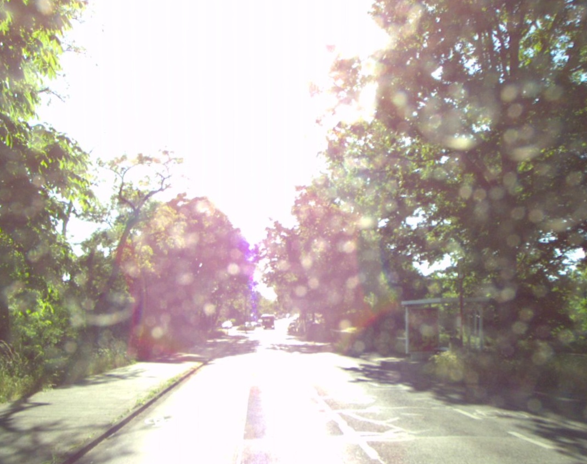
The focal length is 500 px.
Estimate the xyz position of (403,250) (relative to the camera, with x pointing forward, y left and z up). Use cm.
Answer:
(2658, -559, -111)

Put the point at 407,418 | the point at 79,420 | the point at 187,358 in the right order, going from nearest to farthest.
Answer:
1. the point at 79,420
2. the point at 407,418
3. the point at 187,358

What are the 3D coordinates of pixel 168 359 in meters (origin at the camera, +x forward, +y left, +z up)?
(22.22, 5.88, -5.89)

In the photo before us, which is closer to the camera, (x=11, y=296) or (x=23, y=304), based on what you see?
(x=11, y=296)

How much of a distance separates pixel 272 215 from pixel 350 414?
4113cm

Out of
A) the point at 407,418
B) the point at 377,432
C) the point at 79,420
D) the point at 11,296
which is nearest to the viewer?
the point at 377,432

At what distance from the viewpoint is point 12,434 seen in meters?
6.84

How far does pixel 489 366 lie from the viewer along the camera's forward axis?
12.5 m

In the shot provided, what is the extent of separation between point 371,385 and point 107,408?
6832mm

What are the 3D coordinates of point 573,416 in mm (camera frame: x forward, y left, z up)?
(8702, -4903, -3253)

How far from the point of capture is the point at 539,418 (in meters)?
8.66

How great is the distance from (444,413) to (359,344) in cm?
1892

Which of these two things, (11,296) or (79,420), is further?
(11,296)

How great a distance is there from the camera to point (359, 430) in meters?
7.47

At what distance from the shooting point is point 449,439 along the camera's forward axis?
22.7 feet

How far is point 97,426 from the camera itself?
24.8 feet

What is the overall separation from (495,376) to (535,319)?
19705mm

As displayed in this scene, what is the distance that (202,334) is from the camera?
1773 inches

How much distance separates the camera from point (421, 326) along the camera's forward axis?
20.1 metres

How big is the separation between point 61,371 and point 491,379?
1088 centimetres

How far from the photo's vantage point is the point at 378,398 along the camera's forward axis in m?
10.7

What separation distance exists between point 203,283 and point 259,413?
3413cm
